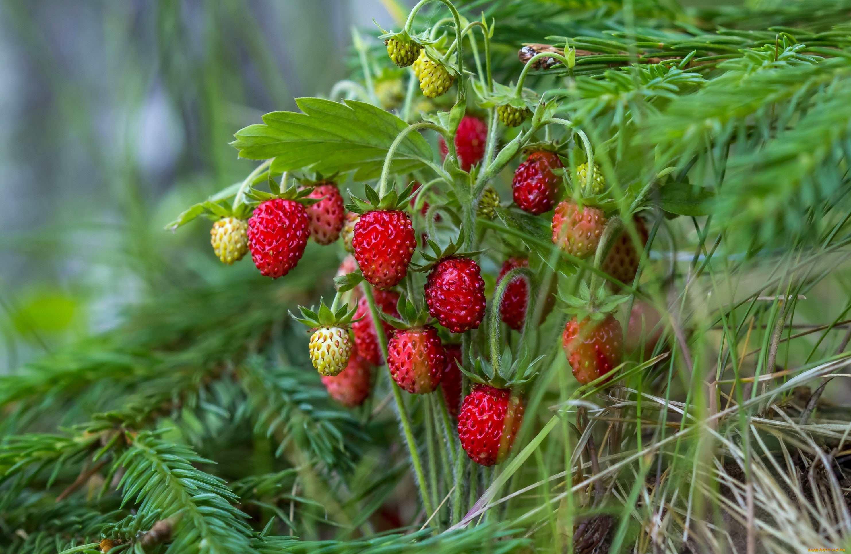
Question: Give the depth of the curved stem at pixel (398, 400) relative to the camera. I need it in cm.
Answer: Depth: 16.9 cm.

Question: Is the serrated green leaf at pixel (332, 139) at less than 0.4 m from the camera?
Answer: Yes

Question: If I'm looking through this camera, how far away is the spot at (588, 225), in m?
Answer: About 0.149 m.

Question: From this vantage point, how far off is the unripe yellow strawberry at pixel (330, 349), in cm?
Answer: The unripe yellow strawberry at pixel (330, 349) sits about 15.3 cm away.

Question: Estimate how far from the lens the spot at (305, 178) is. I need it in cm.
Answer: Approximately 17.1 cm.

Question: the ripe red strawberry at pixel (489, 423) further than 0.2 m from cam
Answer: No

